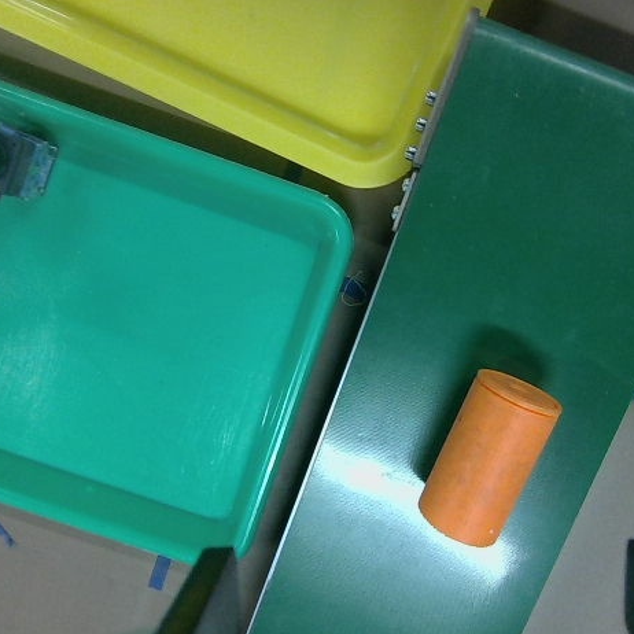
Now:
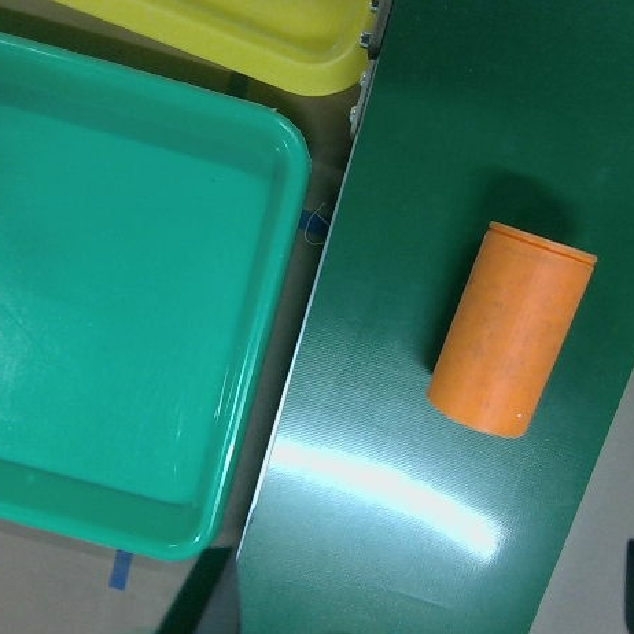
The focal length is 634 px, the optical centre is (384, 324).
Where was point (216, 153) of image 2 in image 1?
[271, 223]
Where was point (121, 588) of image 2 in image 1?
[159, 588]
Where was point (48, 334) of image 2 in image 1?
[114, 366]
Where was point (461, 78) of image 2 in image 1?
[487, 193]
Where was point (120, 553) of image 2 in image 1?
[160, 558]
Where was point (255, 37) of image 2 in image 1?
[314, 132]
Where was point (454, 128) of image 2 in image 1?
[479, 232]
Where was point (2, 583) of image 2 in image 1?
[54, 577]
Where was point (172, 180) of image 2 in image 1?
[231, 243]
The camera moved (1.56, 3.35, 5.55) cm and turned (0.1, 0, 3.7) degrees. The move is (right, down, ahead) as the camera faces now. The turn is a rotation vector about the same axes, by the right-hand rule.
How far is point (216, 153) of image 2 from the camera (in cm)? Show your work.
In image 1: (271, 223)
Lens distortion: small
Corrected for the turn = (271, 223) rotated by (-0.1, 0, -3.7) degrees = (265, 232)
Shift in y = 232 - 153 = 79 px
Pixels from centre = 232 - 324 = -92 px
Depth = (focal length * move down - pixels from centre * move ahead) / shift = (634 * 3.35 - (-92) * 5.55) / 79 = (2123.9 - (-510.6)) / 79 = 2634.5 / 79 = 33.3 cm
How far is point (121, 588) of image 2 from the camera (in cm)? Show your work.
In image 1: (159, 588)
Lens distortion: small
Corrected for the turn = (159, 588) rotated by (-0.1, 0, -3.7) degrees = (176, 603)
Shift in x = 176 - 121 = 55 px
Pixels from centre = 176 - 384 = -208 px
Depth = (focal length * move right - pixels from centre * move ahead) / shift = (634 * 1.56 - (-208) * 5.55) / 55 = (989.04 - (-1154.4)) / 55 = 2143.44 / 55 = 39.0 cm
